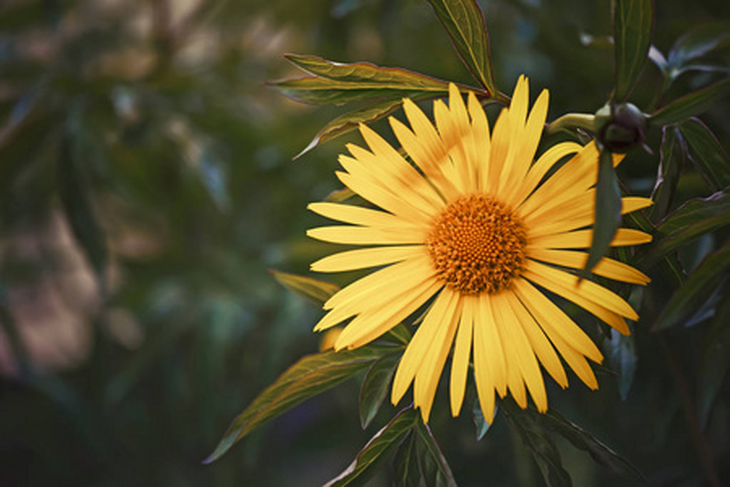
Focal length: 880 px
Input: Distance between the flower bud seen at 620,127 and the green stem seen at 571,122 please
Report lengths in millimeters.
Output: 18 mm.
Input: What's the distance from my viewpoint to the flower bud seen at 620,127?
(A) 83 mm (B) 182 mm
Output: (B)
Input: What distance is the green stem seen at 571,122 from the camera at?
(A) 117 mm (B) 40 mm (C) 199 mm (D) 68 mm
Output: (C)
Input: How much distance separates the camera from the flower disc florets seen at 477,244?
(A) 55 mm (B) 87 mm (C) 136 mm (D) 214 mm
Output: (D)
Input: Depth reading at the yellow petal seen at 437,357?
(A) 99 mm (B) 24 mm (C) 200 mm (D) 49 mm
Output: (C)
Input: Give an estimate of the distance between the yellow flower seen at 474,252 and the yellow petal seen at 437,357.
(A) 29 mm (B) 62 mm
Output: (A)
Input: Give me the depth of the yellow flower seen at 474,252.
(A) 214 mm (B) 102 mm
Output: (A)
